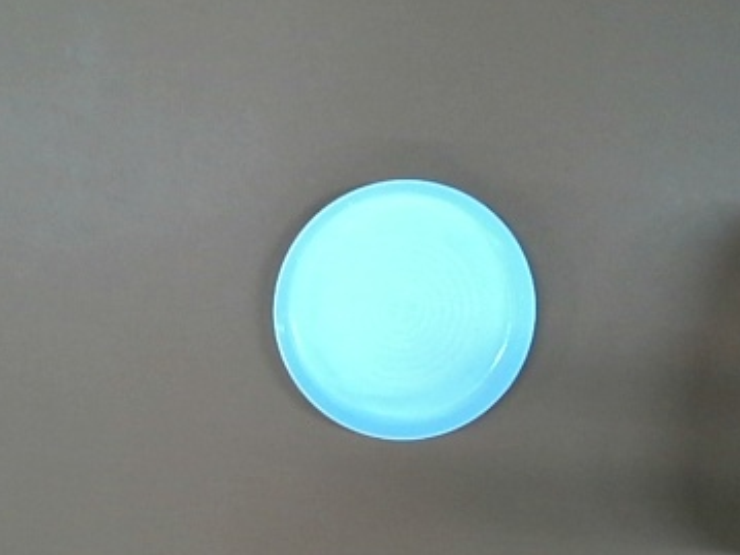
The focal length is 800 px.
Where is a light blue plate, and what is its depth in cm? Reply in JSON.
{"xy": [405, 291], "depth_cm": 58.1}
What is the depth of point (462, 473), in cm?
60.2
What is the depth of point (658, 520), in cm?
59.8
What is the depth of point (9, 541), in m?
0.627
